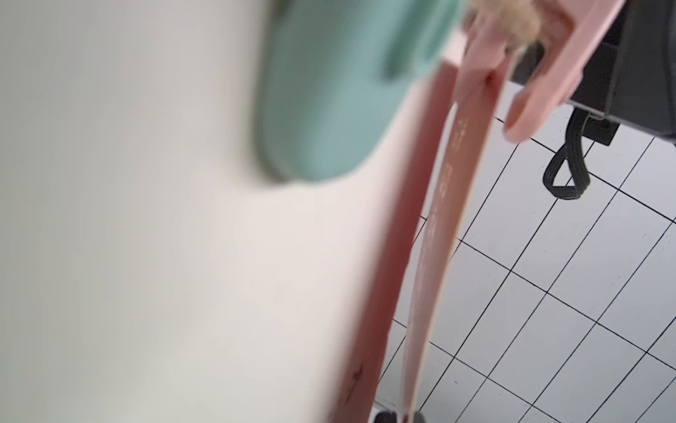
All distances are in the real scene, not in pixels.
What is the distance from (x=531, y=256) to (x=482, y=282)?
0.076 metres

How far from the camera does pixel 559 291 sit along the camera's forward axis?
538 millimetres

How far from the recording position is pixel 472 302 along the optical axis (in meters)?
0.579

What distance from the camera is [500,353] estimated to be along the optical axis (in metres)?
0.587

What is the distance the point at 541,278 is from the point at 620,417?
0.237m

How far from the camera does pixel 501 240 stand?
54.5 cm

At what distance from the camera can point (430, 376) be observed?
63.0cm

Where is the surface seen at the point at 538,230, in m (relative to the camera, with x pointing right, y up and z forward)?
(0.275, -0.024, 0.526)

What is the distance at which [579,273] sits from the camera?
1.718 feet

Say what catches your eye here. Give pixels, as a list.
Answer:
- pink clothespin (569, 5)

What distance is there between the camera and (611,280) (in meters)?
0.514

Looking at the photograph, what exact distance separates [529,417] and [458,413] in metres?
0.107

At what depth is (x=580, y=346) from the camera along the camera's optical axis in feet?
1.804

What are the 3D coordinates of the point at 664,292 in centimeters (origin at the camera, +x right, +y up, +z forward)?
(43.7, -10.1, 49.8)

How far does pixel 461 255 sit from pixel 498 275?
58mm
